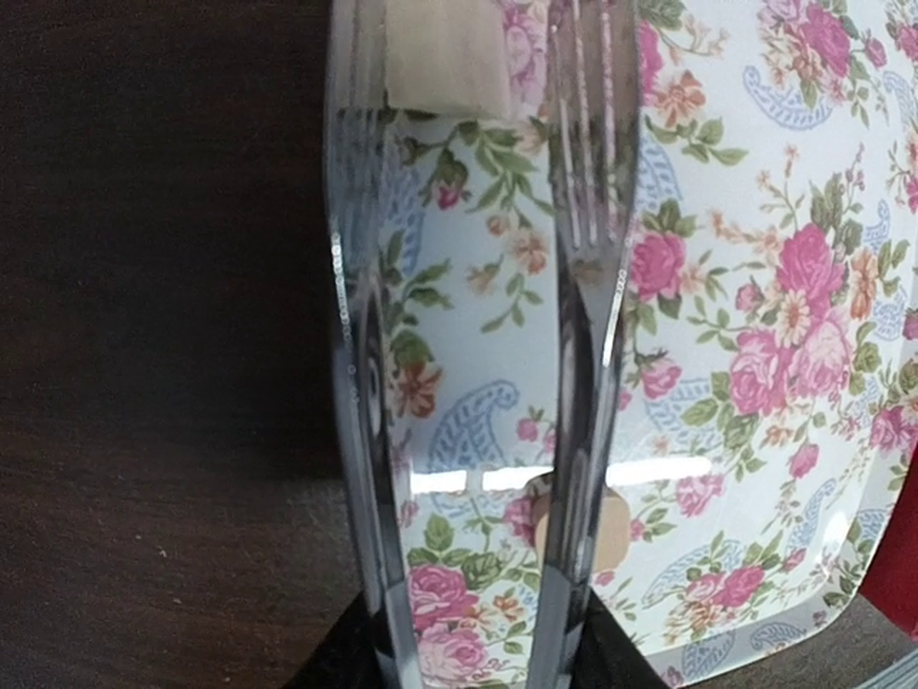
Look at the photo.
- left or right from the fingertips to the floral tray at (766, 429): Right
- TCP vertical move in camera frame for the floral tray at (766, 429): Up
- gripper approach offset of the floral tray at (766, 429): 5 cm
